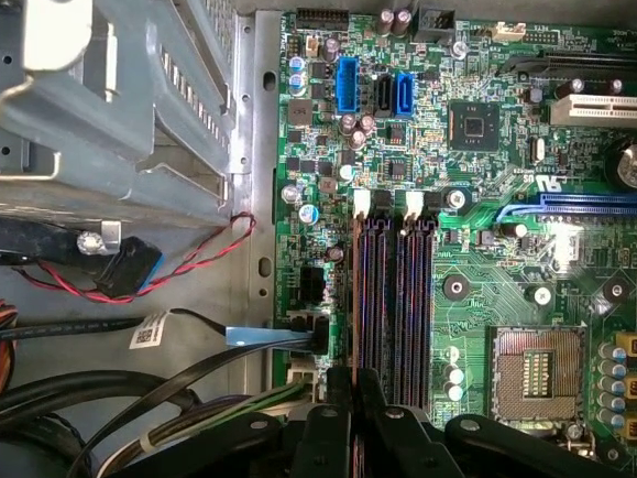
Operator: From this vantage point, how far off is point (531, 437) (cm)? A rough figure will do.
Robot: ~10 cm.
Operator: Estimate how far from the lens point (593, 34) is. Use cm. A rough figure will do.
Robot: ~20 cm.
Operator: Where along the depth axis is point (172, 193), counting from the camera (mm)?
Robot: ~106 mm.
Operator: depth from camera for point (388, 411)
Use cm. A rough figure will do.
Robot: ~12 cm.
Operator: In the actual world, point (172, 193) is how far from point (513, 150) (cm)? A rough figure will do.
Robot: ~15 cm.
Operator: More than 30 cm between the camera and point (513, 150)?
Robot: No.
